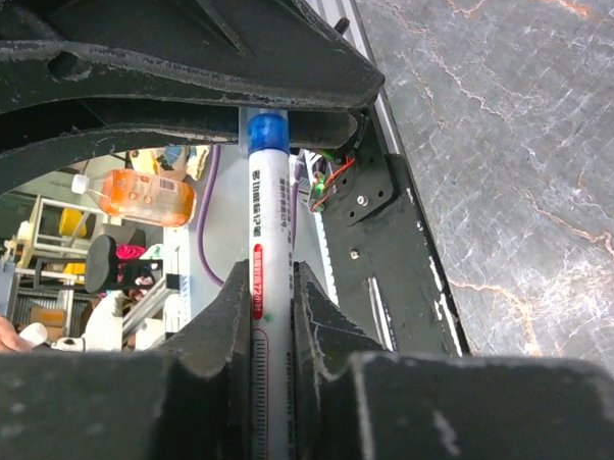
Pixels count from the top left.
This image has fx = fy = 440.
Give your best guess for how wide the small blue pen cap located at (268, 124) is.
About 0.011 m

